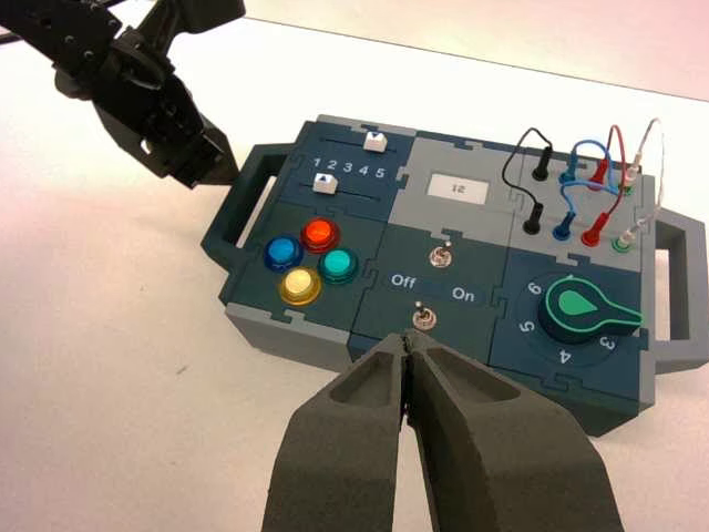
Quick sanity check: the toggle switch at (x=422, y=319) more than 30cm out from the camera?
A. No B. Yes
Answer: B
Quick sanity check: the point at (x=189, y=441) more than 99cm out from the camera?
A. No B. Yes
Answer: A
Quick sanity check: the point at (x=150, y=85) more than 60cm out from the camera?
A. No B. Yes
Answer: A
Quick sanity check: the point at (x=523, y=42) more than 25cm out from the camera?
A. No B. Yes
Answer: B
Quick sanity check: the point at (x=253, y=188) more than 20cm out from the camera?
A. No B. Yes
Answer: B
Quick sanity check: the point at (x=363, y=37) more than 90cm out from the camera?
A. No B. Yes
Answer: A
